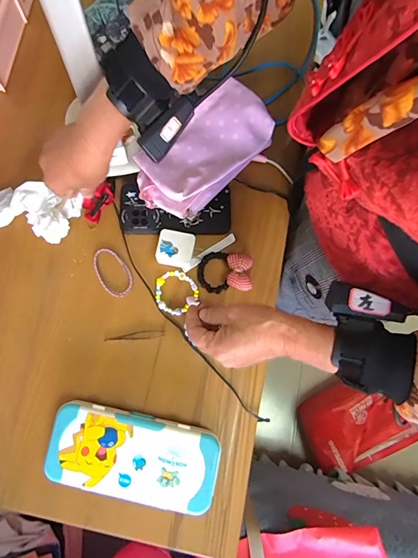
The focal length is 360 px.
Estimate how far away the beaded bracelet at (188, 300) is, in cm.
51.0
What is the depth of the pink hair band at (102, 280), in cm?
51.8
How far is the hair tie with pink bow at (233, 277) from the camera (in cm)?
50.8
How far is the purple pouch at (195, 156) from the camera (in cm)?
51.8
